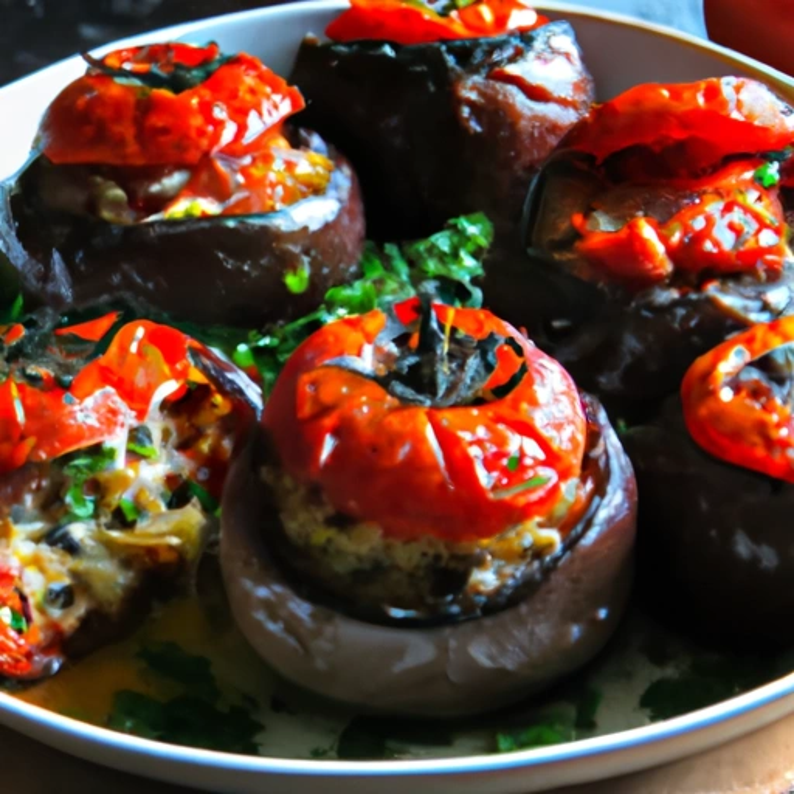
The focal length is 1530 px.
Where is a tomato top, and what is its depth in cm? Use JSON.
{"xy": [430, 422], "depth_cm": 30.8}
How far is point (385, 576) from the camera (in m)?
0.32
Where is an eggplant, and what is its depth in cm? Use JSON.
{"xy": [447, 645], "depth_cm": 31.5}
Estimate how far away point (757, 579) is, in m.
0.33
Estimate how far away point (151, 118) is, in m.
0.38
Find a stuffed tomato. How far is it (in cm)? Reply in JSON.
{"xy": [427, 517], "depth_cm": 30.7}
